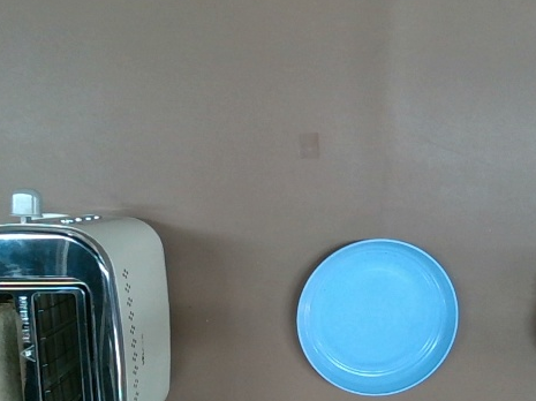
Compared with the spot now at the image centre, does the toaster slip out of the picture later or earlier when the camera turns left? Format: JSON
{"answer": "later"}
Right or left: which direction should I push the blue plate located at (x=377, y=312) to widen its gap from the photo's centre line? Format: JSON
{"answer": "right"}
